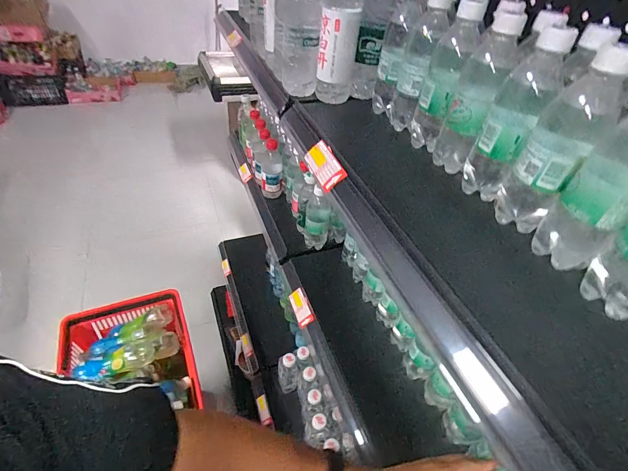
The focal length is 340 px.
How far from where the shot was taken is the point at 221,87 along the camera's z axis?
231.2cm

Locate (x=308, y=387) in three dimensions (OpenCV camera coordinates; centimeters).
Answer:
(-1.8, 47.4, 106.8)

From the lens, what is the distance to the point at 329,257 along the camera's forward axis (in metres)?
0.870

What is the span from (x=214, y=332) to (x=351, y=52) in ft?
5.674

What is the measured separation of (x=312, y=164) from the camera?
1.635ft

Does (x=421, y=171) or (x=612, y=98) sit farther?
(x=421, y=171)

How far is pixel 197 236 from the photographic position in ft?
7.346

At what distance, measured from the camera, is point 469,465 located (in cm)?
44.5

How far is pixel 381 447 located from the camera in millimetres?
619

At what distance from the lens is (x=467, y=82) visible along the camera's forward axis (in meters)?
0.420

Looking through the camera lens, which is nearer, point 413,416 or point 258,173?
point 413,416

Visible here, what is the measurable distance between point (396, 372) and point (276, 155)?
0.648 metres

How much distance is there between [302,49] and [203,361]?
1762 millimetres

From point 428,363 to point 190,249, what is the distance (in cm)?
196.8

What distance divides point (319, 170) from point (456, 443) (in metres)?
0.506

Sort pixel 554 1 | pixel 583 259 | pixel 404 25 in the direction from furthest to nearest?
1. pixel 404 25
2. pixel 554 1
3. pixel 583 259

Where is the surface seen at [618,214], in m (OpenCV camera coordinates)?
(0.263, -0.018, 0.295)

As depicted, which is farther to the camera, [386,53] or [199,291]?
[199,291]

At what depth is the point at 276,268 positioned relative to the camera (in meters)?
1.390

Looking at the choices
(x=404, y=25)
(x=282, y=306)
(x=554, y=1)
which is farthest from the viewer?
(x=282, y=306)

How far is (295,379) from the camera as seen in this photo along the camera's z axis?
1.130m

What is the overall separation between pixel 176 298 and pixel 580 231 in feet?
3.516

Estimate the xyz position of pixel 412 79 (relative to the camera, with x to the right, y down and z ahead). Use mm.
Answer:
(143, -225, 494)
